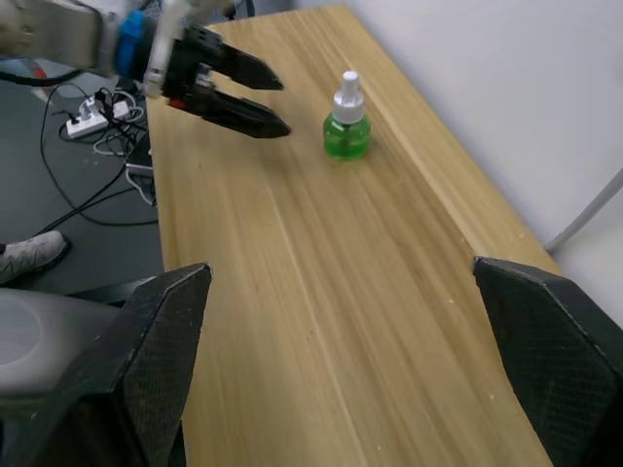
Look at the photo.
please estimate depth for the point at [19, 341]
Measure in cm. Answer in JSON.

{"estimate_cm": 29.5}

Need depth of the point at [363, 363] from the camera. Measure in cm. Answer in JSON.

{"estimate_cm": 25.4}

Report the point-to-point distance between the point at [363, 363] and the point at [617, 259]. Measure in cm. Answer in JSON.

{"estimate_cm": 18.6}

